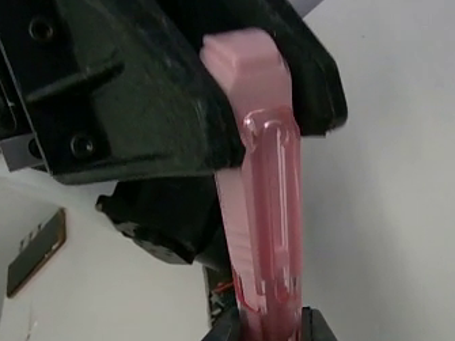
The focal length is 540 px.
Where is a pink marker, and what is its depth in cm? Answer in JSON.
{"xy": [260, 192], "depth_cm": 9.7}
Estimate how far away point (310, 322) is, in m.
0.13
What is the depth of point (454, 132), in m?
0.40
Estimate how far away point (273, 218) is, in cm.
10.0
